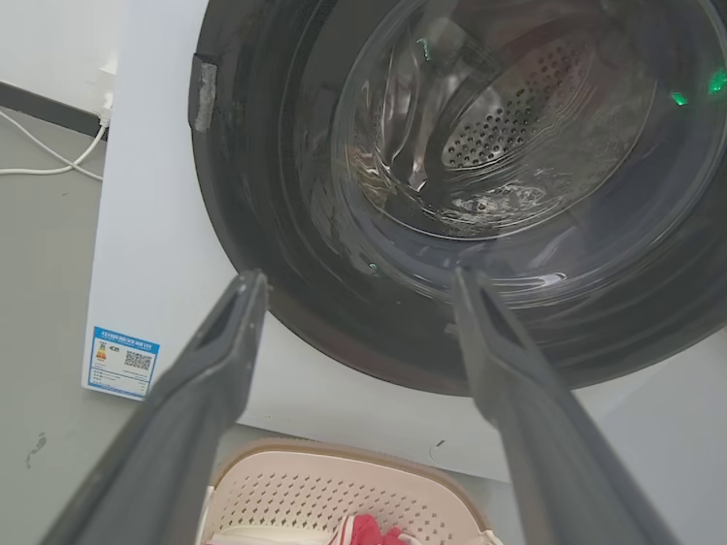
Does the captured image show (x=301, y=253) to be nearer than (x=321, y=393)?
Yes

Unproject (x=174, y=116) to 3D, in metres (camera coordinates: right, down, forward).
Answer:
(-0.146, -0.121, 0.365)

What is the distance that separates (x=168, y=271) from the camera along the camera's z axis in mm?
466

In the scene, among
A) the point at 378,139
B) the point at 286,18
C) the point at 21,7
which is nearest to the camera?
the point at 286,18

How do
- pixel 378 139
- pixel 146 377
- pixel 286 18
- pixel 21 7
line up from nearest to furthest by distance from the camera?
pixel 286 18
pixel 378 139
pixel 146 377
pixel 21 7

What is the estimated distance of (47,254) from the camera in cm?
76.4

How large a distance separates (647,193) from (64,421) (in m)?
0.691

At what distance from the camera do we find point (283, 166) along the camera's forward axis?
1.213 feet

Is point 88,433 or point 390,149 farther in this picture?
point 88,433

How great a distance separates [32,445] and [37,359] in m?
0.125

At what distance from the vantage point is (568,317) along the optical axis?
46.7 centimetres

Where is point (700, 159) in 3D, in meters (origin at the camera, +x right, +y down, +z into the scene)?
(0.277, -0.093, 0.379)

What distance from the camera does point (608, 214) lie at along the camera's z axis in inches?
17.75

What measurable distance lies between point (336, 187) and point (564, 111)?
21.1 centimetres

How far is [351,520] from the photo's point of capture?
571mm

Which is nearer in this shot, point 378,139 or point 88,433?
point 378,139

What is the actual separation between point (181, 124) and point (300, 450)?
0.348 m

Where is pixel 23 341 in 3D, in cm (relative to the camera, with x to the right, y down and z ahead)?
(-45.7, 9.3, 64.2)

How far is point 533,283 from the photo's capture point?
47.8cm

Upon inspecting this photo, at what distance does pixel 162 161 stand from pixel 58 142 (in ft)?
2.566

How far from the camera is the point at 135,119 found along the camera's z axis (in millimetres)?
369

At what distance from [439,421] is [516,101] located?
413 millimetres

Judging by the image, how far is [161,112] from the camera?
36.4 cm
